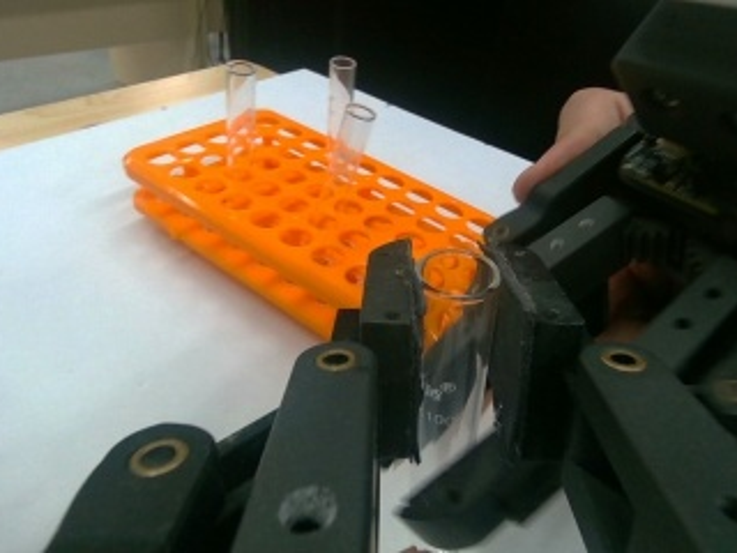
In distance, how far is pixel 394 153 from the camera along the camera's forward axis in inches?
18.20

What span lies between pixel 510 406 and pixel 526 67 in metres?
1.085

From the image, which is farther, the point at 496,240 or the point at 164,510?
the point at 496,240

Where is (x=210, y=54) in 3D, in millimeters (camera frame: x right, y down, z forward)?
(-544, -771, 1761)

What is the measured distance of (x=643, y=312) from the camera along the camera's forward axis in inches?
5.78

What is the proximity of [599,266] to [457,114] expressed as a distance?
3.683 ft

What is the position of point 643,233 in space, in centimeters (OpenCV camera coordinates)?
(7.1, -1.1, 12.4)

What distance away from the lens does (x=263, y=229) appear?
0.893ft

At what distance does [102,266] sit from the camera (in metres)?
0.306

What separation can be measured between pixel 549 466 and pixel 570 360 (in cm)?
3.0

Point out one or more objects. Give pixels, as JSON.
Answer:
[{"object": "clear glass test tube", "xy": [459, 335]}]

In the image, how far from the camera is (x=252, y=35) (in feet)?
4.495

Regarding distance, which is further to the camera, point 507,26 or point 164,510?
point 507,26

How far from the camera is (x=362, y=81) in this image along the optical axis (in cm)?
132.6

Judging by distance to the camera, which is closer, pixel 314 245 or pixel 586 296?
pixel 586 296

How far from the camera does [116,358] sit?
25.7cm

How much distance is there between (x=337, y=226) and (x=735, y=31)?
0.704ft

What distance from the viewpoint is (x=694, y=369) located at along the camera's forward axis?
0.101m
